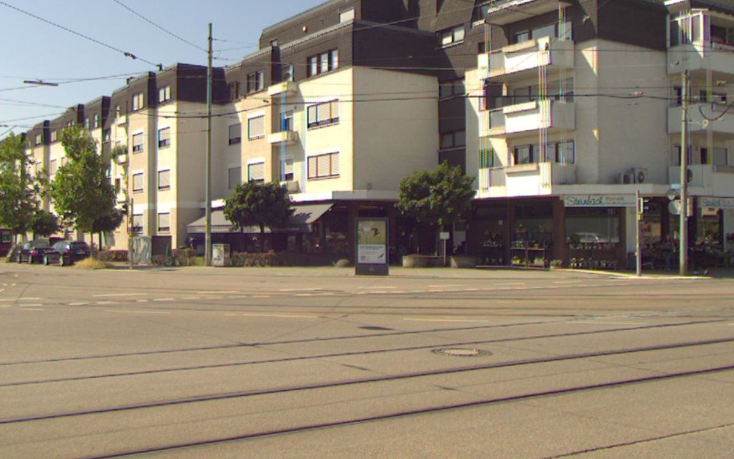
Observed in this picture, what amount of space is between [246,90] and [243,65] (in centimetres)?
162

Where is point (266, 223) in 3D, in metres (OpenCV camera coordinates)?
(-5.48, -0.29, 42.26)

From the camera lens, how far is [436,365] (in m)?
9.31

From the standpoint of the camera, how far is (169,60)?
166 ft

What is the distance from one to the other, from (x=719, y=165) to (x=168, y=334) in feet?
117

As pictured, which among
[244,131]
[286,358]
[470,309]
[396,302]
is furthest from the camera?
[244,131]

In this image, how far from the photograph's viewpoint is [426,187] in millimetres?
37846

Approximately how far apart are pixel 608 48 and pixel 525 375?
3252 centimetres

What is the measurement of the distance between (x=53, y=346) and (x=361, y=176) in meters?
32.8

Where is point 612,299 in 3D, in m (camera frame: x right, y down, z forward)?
(5.31, 1.48, 18.64)

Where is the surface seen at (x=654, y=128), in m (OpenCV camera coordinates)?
(13.54, -4.70, 40.74)

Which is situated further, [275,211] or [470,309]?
[275,211]

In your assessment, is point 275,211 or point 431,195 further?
point 275,211

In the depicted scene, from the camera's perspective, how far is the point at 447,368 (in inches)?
357

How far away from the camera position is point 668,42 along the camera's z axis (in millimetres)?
40643

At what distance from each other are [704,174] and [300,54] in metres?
21.1

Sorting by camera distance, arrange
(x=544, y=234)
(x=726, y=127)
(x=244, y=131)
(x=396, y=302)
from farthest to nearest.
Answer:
(x=244, y=131)
(x=726, y=127)
(x=544, y=234)
(x=396, y=302)

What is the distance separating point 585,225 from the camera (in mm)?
39310

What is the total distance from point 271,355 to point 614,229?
3209cm

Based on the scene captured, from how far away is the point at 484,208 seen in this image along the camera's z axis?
4277cm

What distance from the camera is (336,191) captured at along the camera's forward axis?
131 ft

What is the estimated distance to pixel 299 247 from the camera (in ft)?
132
